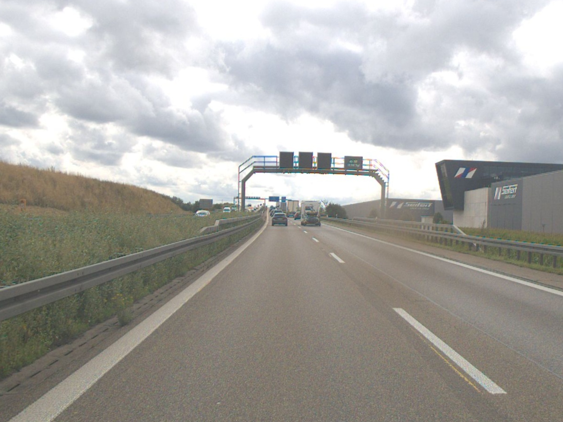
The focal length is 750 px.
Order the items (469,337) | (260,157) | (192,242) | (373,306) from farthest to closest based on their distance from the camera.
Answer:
(260,157)
(192,242)
(373,306)
(469,337)

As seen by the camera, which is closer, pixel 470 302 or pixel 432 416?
pixel 432 416

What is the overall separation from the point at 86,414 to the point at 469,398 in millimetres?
3169

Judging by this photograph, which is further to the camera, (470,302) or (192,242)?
(192,242)

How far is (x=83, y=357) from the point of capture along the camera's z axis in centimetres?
828

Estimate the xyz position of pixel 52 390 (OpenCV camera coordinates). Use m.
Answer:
(-2.00, 1.49, 6.66)

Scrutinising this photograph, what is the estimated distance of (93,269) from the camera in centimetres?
1015

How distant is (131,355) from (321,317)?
3.82 metres

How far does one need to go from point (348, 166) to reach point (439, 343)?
6460 cm

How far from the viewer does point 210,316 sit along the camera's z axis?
11574mm

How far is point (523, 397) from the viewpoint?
640 cm

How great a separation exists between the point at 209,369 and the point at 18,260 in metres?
2.95

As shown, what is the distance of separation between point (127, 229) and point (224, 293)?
8.18 ft

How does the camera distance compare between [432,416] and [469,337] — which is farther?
[469,337]

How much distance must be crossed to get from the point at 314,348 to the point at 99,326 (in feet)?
11.0

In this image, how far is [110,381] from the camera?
703 cm

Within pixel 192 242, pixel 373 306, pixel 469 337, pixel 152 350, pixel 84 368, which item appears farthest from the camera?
pixel 192 242

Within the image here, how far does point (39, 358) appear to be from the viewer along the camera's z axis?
25.9ft

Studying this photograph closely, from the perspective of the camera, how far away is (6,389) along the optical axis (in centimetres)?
682

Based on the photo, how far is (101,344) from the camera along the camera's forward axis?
9.02 metres

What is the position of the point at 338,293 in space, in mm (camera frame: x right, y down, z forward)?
(1123, 1554, 14852)

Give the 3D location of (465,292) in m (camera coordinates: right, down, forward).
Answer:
(3.76, 1.60, 15.33)

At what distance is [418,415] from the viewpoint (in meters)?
5.86
